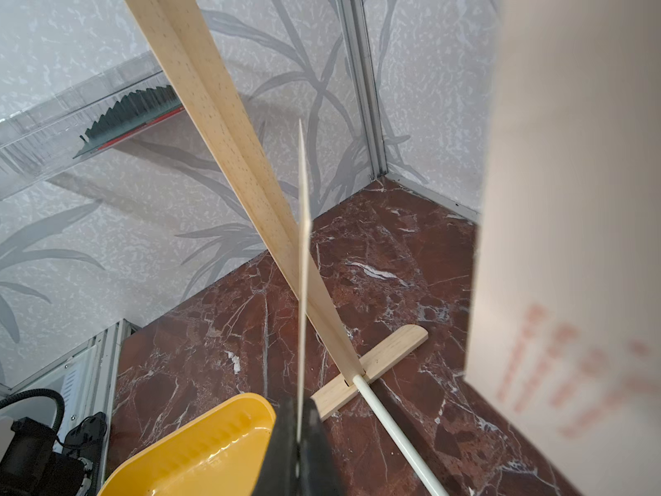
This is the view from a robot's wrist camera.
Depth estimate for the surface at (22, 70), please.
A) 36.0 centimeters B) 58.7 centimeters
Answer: A
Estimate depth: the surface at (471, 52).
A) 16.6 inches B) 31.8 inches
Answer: A
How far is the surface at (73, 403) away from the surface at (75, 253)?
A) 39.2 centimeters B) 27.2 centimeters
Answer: B
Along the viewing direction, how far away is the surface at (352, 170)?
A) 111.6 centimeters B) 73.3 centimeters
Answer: B
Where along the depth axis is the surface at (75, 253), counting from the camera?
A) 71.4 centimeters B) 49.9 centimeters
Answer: B
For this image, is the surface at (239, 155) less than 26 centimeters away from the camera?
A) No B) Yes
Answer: B
